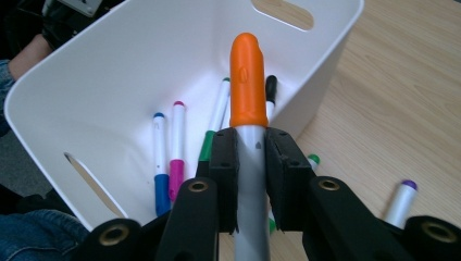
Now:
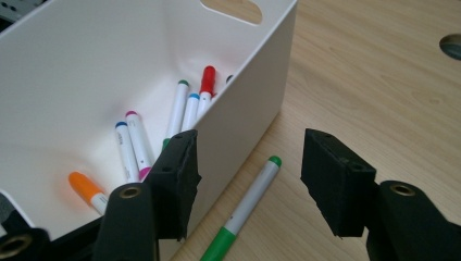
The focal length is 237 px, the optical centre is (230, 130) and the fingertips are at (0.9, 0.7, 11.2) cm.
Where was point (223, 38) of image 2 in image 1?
[270, 40]
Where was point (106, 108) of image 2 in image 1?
[151, 98]
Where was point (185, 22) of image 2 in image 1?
[234, 23]
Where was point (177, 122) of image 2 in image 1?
[220, 115]
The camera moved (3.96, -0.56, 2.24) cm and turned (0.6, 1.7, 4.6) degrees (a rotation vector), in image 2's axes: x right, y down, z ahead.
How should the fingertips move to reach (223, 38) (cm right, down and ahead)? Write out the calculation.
In image 1: (270, 40)
Lens distortion: small
Corrected for the turn = (270, 40) rotated by (-0.6, -1.7, -4.6) degrees = (255, 41)
Disparity in x = 255 − 223 = 32 px
Pixels from centre = 255 − 230 = 25 px
Depth = (focal length × move right − pixels from centre × move ahead) ÷ disparity = (237 × 3.96 − 25 × 2.24) ÷ 32 = (938.52 − 56) ÷ 32 = 882.52 ÷ 32 = 27.6 cm
Right of the camera = (x − centre x) × depth ÷ focal length = (223 − 230) × 27.6 ÷ 237 = -0.8 cm
Down from the camera = (y − centre y) × depth ÷ focal length = (38 − 130) × 27.6 ÷ 237 = -10.7 cm
From the fingertips = (right, down, depth) − fingertips = (-0.8, -10.7, 27.6) − (0.9, 0.7, 11.2) = (-1.7, -11.4, 16.4) cm
Would closing now pinch that exact spot? no
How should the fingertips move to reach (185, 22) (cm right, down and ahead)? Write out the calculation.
In image 1: (234, 23)
Lens distortion: small
Corrected for the turn = (234, 23) rotated by (-0.6, -1.7, -4.6) degrees = (219, 26)
Disparity in x = 219 − 185 = 34 px
Pixels from centre = 219 − 230 = -11 px
Depth = (focal length × move right − pixels from centre × move ahead) ÷ disparity = (237 × 3.96 − (-11) × 2.24) ÷ 34 = (938.52 − (-24.64)) ÷ 34 = 963.16 ÷ 34 = 28.3 cm
Right of the camera = (x − centre x) × depth ÷ focal length = (185 − 230) × 28.3 ÷ 237 = -5.4 cm
Down from the camera = (y − centre y) × depth ÷ focal length = (22 − 130) × 28.3 ÷ 237 = -12.9 cm
From the fingertips = (right, down, depth) − fingertips = (-5.4, -12.9, 28.3) − (0.9, 0.7, 11.2) = (-6.3, -13.6, 17.1) cm
Would closing now pinch that exact spot? no
